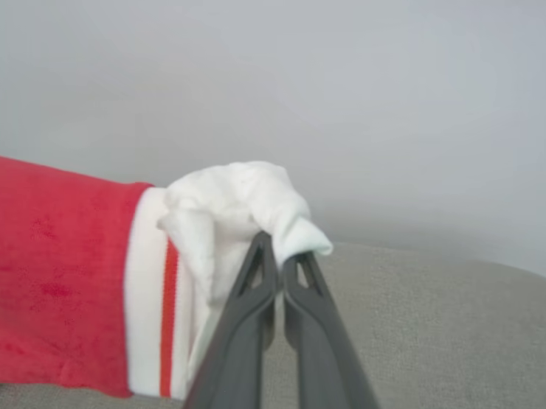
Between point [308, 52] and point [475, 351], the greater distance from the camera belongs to point [308, 52].
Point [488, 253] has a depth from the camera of 582 mm.
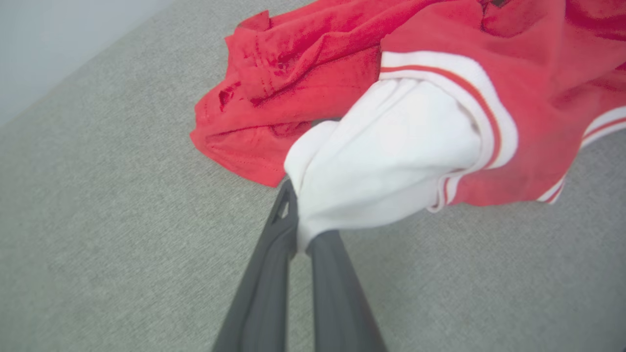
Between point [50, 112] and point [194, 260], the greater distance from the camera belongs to point [50, 112].
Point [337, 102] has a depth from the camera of 155 mm.
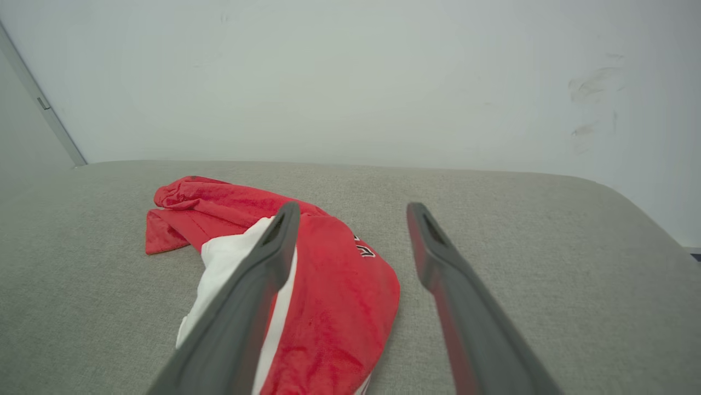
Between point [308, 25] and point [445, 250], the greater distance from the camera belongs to point [308, 25].
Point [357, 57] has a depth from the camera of 536 mm.
